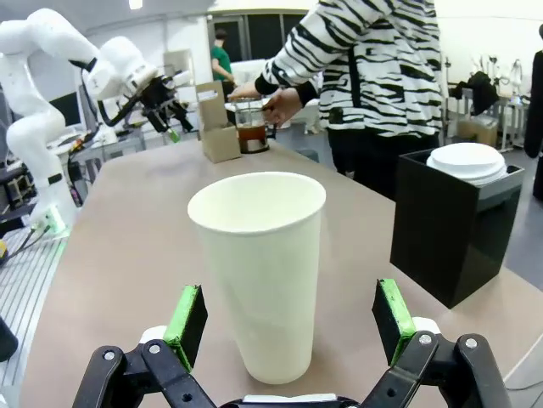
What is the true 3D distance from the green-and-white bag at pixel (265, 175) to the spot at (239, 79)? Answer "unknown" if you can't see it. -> unknown
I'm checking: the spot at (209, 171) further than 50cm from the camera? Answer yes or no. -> yes
